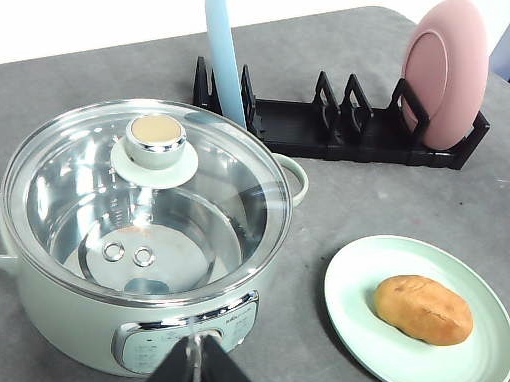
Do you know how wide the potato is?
6.0 centimetres
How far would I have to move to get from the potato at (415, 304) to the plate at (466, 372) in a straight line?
8.7 centimetres
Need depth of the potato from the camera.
45.7 centimetres
